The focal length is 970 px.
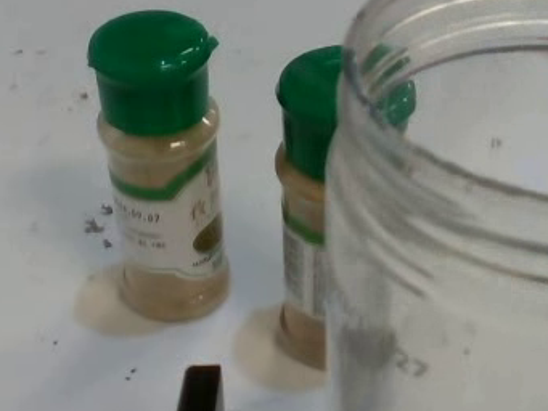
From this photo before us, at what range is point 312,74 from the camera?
26.7 centimetres

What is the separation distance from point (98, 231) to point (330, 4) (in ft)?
0.648

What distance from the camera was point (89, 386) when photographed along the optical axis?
317 mm

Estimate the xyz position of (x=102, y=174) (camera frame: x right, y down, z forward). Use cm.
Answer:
(-7.1, -1.3, 40.3)

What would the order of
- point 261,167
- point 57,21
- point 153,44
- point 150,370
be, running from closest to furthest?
point 153,44 < point 150,370 < point 261,167 < point 57,21

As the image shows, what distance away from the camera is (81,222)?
0.380 meters

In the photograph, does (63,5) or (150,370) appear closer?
(150,370)

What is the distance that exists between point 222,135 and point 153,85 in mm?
145

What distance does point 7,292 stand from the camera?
352 millimetres

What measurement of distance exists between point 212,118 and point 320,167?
0.166 feet

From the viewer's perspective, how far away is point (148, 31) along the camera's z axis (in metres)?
0.286

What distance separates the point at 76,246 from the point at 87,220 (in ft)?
0.049

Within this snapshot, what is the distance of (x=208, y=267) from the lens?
1.078 ft

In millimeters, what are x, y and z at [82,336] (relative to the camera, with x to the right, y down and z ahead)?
(-66, 45, 334)

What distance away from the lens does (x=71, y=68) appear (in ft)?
1.527

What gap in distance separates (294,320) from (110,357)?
0.064 metres

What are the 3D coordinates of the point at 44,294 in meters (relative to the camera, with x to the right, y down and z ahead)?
(-0.083, 0.032, 0.350)

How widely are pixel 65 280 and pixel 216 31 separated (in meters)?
0.181

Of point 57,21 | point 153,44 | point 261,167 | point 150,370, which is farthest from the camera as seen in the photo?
point 57,21

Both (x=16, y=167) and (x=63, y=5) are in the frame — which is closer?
(x=16, y=167)

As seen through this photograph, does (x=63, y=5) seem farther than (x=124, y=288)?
Yes

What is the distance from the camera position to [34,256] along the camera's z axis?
0.366 metres

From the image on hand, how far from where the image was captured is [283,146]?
0.281 meters
